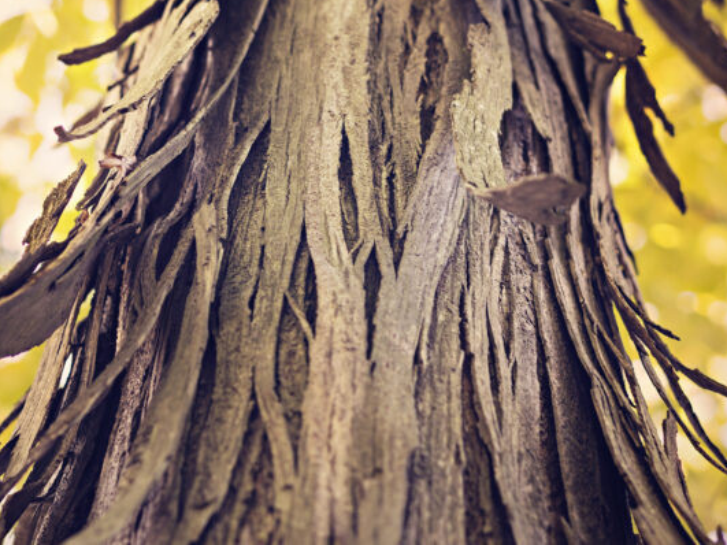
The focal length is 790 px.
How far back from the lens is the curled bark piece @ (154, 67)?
approximately 48.7 cm
